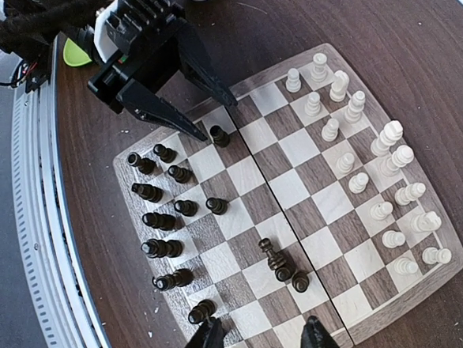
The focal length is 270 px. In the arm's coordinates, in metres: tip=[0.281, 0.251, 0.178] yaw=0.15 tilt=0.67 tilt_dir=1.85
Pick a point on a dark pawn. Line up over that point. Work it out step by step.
Dark pawn: pixel (144, 164)
Where the gripper would land: (276, 284)
Error right in the picture ≈ -0.128 m
Error up in the picture ≈ 0.113 m
Picture right, in the arm's axes = (cos(yaw), sin(yaw)) = (cos(0.15), sin(0.15)) = (0.989, 0.149)
Picture up, in the arm's axes = (-sin(yaw), cos(yaw)) = (-0.149, 0.989)
Move = error right × picture right + error up × picture up = -0.128 × (0.989, 0.149) + 0.113 × (-0.149, 0.989) = (-0.143, 0.093) m
Target = tip + move = (0.281, 0.251) + (-0.143, 0.093) = (0.138, 0.344) m
Distance to move = √((-0.143)² + 0.093²) = 0.171 m
Lined up before the move (within 0.02 m)? 0.171 ≥ 0.02, so no
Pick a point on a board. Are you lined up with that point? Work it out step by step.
Board: pixel (276, 175)
Where the gripper would land: (276, 284)
Error right in the picture ≈ 0.003 m
Error up in the picture ≈ 0.100 m
Picture right, in the arm's axes = (cos(yaw), sin(yaw)) = (cos(0.15), sin(0.15)) = (0.989, 0.149)
Picture up, in the arm's axes = (-sin(yaw), cos(yaw)) = (-0.149, 0.989)
Move = error right × picture right + error up × picture up = 0.003 × (0.989, 0.149) + 0.100 × (-0.149, 0.989) = (-0.012, 0.099) m
Target = tip + move = (0.281, 0.251) + (-0.012, 0.099) = (0.269, 0.350) m
Distance to move = √((-0.012)² + 0.099²) = 0.100 m
Lined up (within 0.02 m)? 0.100 ≥ 0.02, so no
